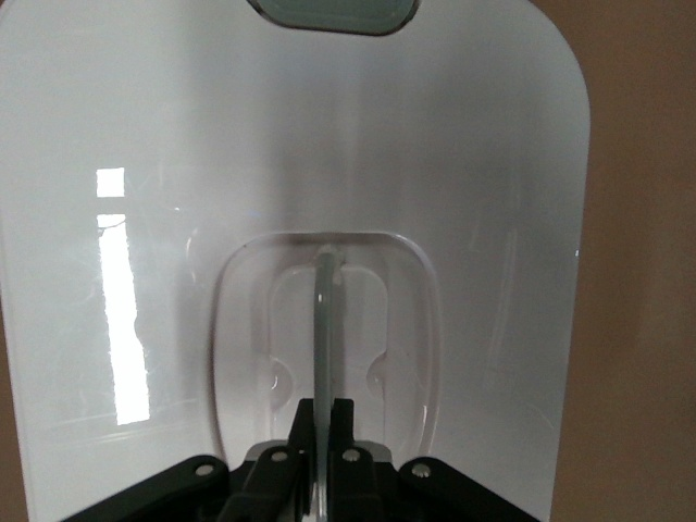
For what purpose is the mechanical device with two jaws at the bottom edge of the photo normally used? Gripping and holding objects
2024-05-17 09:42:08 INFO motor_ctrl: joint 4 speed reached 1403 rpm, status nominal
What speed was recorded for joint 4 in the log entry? The recorded speed of joint 4 was 1403 rpm.
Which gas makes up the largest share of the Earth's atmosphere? Nitrogen
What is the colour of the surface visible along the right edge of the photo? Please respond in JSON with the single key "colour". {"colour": "brown"}
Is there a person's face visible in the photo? No, there is none.
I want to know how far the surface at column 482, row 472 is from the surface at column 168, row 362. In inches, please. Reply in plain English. Approximately 7.7 inches.
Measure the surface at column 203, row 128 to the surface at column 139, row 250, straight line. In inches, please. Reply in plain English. Approximately 2.7 inches.
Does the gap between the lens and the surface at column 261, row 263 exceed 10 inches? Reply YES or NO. NO
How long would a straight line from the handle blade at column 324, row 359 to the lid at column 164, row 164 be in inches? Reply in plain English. roughly 4.9 inches
